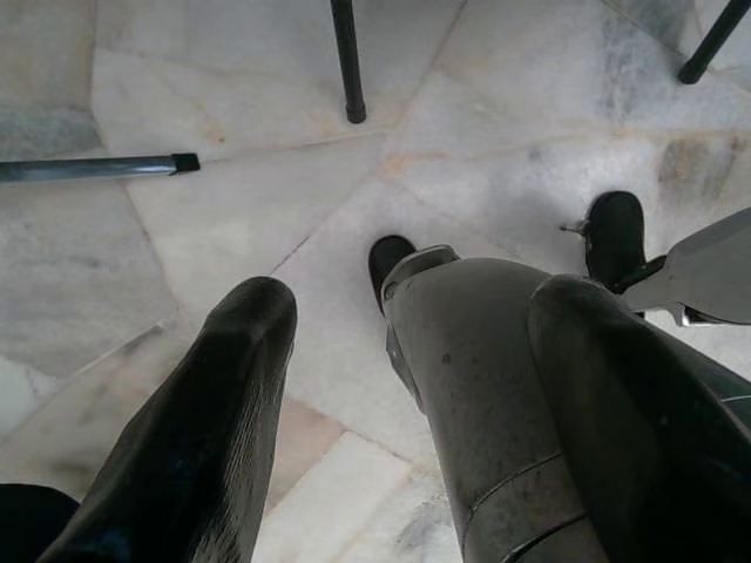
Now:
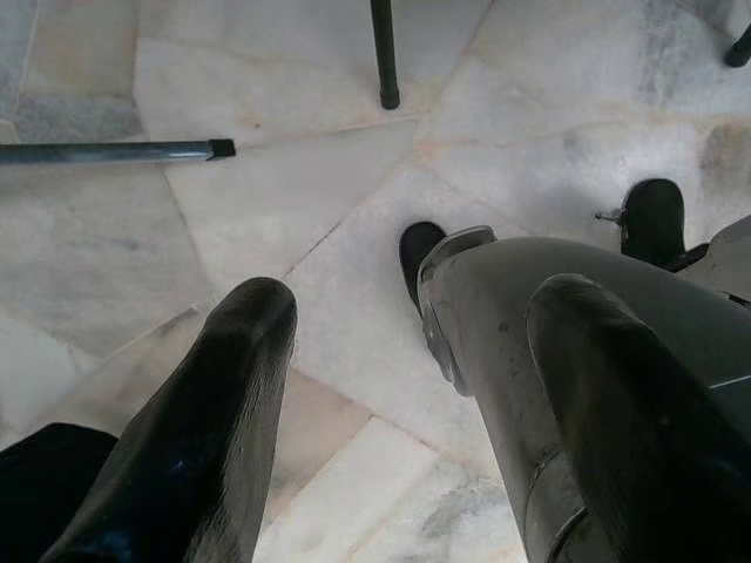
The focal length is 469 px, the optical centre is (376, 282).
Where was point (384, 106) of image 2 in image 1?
[350, 120]
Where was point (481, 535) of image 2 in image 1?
[455, 544]
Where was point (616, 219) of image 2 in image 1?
[580, 231]
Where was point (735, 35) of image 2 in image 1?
[687, 53]
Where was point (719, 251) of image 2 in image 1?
[676, 263]
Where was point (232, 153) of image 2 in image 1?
[196, 167]
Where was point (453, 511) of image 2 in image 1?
[427, 522]
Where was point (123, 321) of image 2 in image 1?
[85, 341]
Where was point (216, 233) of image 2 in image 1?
[181, 249]
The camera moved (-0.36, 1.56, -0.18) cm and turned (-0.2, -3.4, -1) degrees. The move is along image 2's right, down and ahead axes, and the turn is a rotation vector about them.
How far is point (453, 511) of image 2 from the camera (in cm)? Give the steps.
In image 1: (427, 522)
Lens distortion: small
Corrected for the turn = (427, 522) rotated by (0.2, 3.4, 1) degrees = (451, 523)
Parallax in y = 523 - 511 = 12 px
Pixels from centre = 523 - 282 = 241 px
Depth = (focal length × move down - pixels from centre × move ahead) / parallax = (469 × 1.56 - 241 × (-0.18)) / 12 = (731.64 - (-43.38)) / 12 = 775.02 / 12 = 64.6 cm
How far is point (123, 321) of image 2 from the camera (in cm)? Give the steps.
In image 1: (85, 341)
Lens distortion: small
Corrected for the turn = (85, 341) rotated by (0.2, 3.4, 1) degrees = (121, 333)
Parallax in y = 333 - 321 = 12 px
Pixels from centre = 333 - 282 = 51 px
Depth = (focal length × move down - pixels from centre × move ahead) / parallax = (469 × 1.56 - 51 × (-0.18)) / 12 = (731.64 - (-9.18)) / 12 = 740.82 / 12 = 61.7 cm
